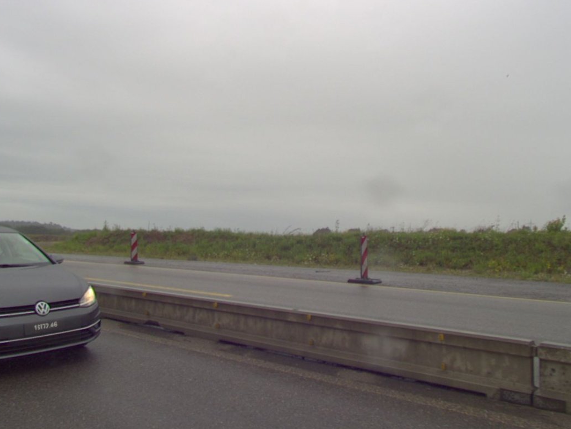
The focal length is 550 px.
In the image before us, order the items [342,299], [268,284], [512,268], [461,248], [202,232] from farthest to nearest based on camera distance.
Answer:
[202,232] > [461,248] > [512,268] > [268,284] > [342,299]

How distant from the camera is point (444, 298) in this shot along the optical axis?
11.3 meters

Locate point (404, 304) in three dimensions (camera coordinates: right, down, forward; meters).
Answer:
(2.23, 1.62, 10.33)

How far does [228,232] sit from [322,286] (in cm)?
1928

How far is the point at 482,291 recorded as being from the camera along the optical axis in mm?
12501

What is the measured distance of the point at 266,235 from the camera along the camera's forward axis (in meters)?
29.6

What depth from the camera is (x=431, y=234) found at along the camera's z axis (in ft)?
88.1

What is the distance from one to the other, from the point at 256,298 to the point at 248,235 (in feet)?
65.9

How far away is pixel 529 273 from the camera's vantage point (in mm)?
17553

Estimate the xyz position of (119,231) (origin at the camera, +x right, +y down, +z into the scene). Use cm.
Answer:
(-1169, 113, 3846)

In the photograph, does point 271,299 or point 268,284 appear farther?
point 268,284

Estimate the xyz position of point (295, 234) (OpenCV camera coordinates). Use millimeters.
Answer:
(598, 1153, 32986)

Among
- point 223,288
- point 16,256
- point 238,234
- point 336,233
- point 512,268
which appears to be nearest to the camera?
point 16,256

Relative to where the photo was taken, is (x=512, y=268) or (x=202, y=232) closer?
(x=512, y=268)

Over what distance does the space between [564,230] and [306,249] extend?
10799 mm

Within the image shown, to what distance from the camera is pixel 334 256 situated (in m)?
24.1

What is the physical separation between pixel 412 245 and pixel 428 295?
11.3 meters

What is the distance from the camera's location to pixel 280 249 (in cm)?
2647

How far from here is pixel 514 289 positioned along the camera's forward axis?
1257 cm

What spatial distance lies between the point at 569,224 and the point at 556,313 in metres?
11.7

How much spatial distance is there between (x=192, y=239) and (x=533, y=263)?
19310 millimetres

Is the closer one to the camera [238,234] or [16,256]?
[16,256]

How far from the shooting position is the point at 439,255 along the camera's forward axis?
21.3m
